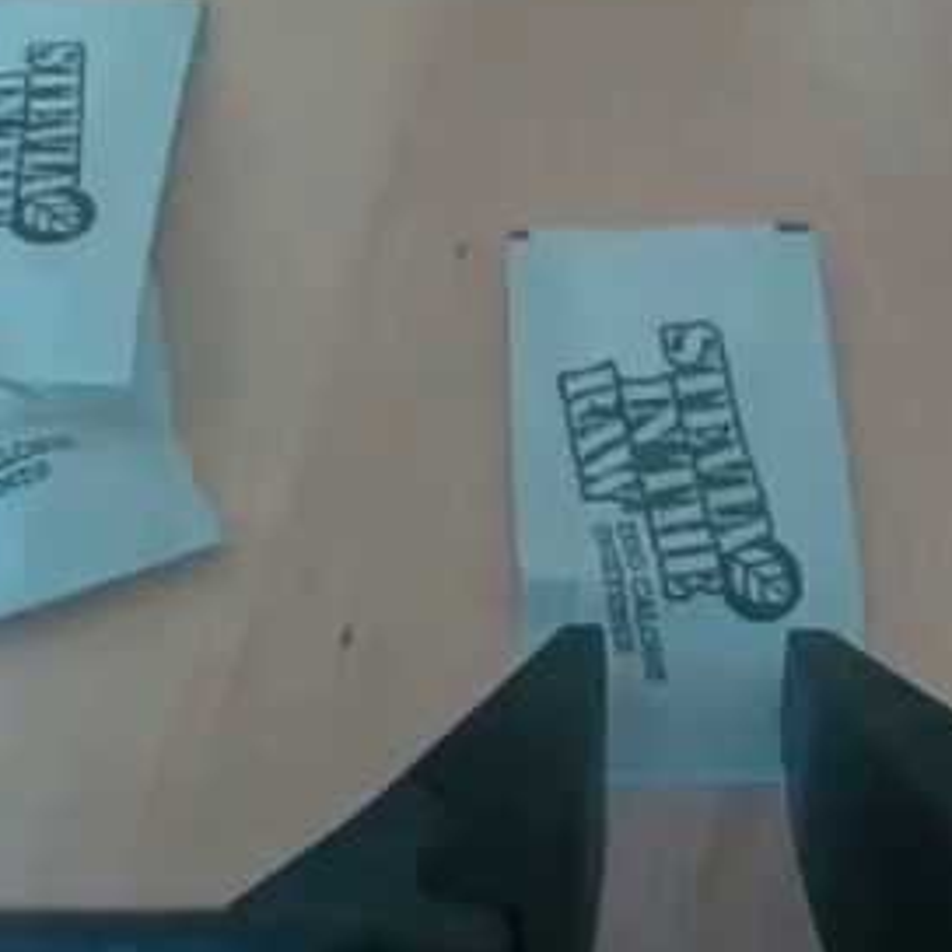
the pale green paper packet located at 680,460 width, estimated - 35 mm
